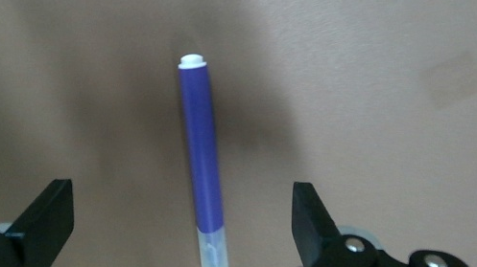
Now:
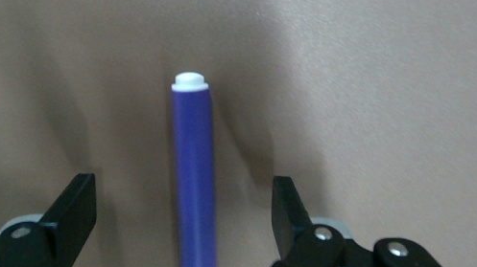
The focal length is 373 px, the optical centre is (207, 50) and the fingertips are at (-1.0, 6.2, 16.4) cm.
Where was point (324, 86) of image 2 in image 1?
[295, 58]
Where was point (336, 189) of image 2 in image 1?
[308, 137]
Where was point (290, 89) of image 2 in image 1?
[269, 63]
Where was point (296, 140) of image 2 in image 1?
[276, 101]
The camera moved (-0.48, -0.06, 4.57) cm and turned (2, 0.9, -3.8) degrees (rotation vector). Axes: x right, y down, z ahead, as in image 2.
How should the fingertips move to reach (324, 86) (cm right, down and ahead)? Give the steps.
Match in image 1: (295, 58)
Lens distortion: small
Corrected for the turn = (295, 58) rotated by (-2, -0.9, 3.8) degrees = (288, 77)
Parallax in x = 288 - 324 = -36 px
Pixels from centre = 288 - 207 = 81 px
Depth = (focal length * move right - pixels from centre * move ahead) / parallax = (373 * (-0.48) - 81 * 4.57) / (-36) = (-179.04 - 370.17) / (-36) = -549.21 / (-36) = 15.3 cm
Right of the camera = (x - centre x) * depth / focal length = (324 - 207) * 15.3 / 373 = 4.8 cm
Down from the camera = (y - centre y) * depth / focal length = (86 - 50) * 15.3 / 373 = 1.5 cm
Offset = (right, down, depth) - fingertips = (4.8, 1.5, 15.3) - (-1.0, 6.2, 16.4) = (5.8, -4.7, -1.1) cm
Would closing now pinch that exact spot? no
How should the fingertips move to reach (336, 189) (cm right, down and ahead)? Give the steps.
Match in image 1: (308, 137)
Lens distortion: small
Corrected for the turn = (308, 137) rotated by (-2, -0.9, 3.8) degrees = (296, 157)
Parallax in x = 296 - 336 = -40 px
Pixels from centre = 296 - 207 = 89 px
Depth = (focal length * move right - pixels from centre * move ahead) / parallax = (373 * (-0.48) - 89 * 4.57) / (-40) = (-179.04 - 406.73) / (-40) = -585.77 / (-40) = 14.6 cm
Right of the camera = (x - centre x) * depth / focal length = (336 - 207) * 14.6 / 373 = 5.0 cm
Down from the camera = (y - centre y) * depth / focal length = (189 - 50) * 14.6 / 373 = 5.4 cm
Offset = (right, down, depth) - fingertips = (5.0, 5.4, 14.6) - (-1.0, 6.2, 16.4) = (6.0, -0.8, -1.8) cm
Would closing now pinch that exact spot? no
